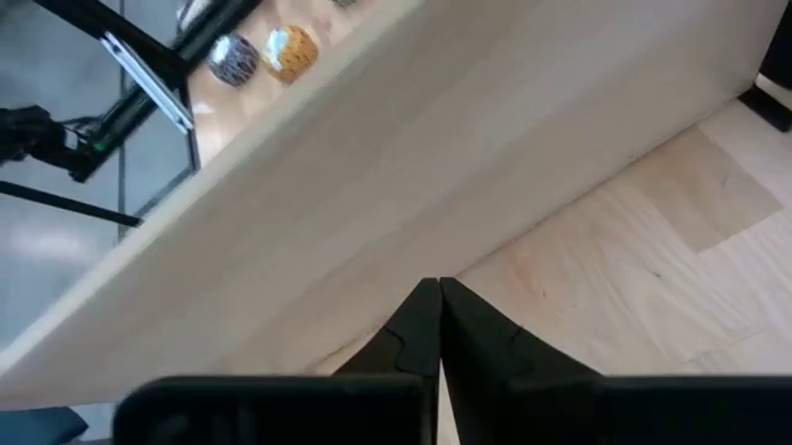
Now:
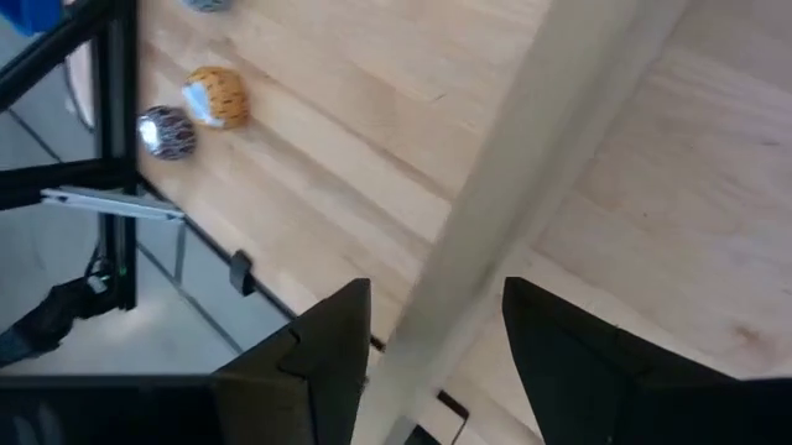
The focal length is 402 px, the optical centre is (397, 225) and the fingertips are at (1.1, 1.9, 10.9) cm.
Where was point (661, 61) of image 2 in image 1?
[611, 181]
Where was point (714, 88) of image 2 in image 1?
[639, 217]
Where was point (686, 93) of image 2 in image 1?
[619, 211]
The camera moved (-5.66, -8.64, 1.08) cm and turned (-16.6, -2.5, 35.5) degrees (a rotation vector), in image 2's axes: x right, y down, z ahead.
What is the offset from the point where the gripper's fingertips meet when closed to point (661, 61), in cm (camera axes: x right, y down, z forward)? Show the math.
In image 1: (611, 181)
Lens distortion: small
With the camera's turn undone = (611, 181) rotated by (16.6, 2.5, -35.5) degrees = (548, -85)
Parallax in y = -85 - 61 = -146 px
Pixels from centre = -85 - 225 = -310 px
Depth = (focal length * move down - pixels from centre * move ahead) / parallax = (402 * (-8.64) - (-310) * 1.08) / (-146) = (-3473.28 - (-334.8)) / (-146) = -3138.48 / (-146) = 21.5 cm
Right of the camera: about 14.3 cm
Down from the camera: about -8.9 cm
From the fingertips = (right, down, depth) - fingertips = (14.3, -8.9, 21.5) - (1.1, 1.9, 10.9) = (13.2, -10.8, 10.6) cm
Between the fingers? no
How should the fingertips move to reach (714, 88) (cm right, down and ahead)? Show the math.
In image 1: (639, 217)
Lens distortion: small
With the camera's turn undone = (639, 217) rotated by (16.6, 2.5, -35.5) degrees = (595, -67)
Parallax in y = -67 - 88 = -155 px
Pixels from centre = -67 - 225 = -292 px
Depth = (focal length * move down - pixels from centre * move ahead) / parallax = (402 * (-8.64) - (-292) * 1.08) / (-155) = (-3473.28 - (-315.36)) / (-155) = -3157.92 / (-155) = 20.4 cm
Right of the camera: about 16.3 cm
Down from the camera: about -7.0 cm
From the fingertips = (right, down, depth) - fingertips = (16.3, -7.0, 20.4) - (1.1, 1.9, 10.9) = (15.2, -8.9, 9.5) cm
Between the fingers? no
